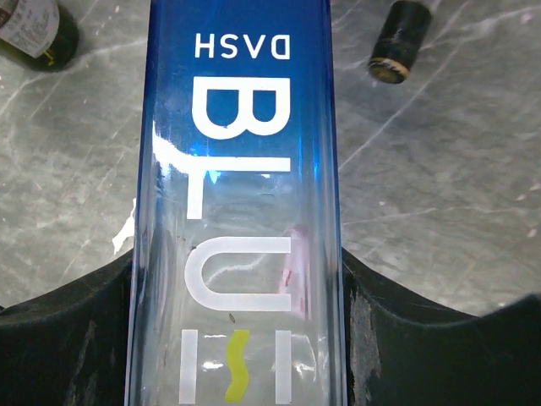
the small dark cylinder at [399, 38] further from lens than the point at [303, 326]
(yes/no) yes
In three-dimensional space, how far apart are the blue bottle at [235, 211] and the small dark cylinder at [399, 38] (m)? 0.199 m
Depth reading at the point at [128, 30] (m)? 0.358 m
Give the depth of the blue bottle at [235, 211] relative to the camera. (Unit: m) 0.102 m
So how far away from us is the point at [249, 293] in this picture (m)? 0.097 m
Looking at this photo, would you say the point at [313, 308] is nearer to the camera than the point at [517, 260]? (yes/no) yes
Looking at this photo, what's the depth of the point at [167, 344] (m)? 0.094 m
Tell me the distance from the camera to the point at [371, 238]. (Unit: m) 0.332 m
